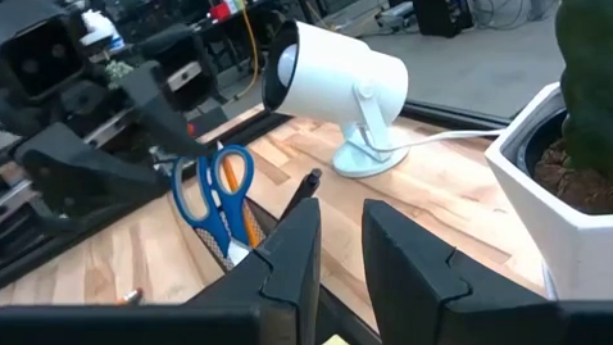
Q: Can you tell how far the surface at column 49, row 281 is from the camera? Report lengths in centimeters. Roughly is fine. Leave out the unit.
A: 61
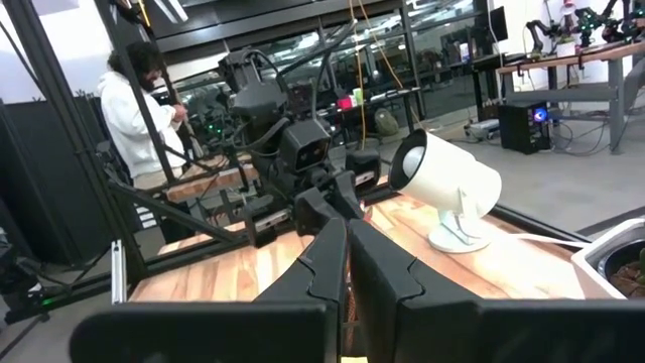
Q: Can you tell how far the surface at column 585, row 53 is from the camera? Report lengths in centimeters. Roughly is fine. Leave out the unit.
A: 261
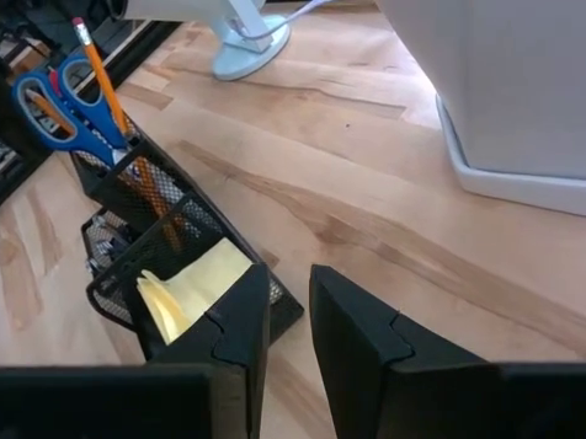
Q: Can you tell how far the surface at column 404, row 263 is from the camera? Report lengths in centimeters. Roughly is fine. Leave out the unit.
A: 23
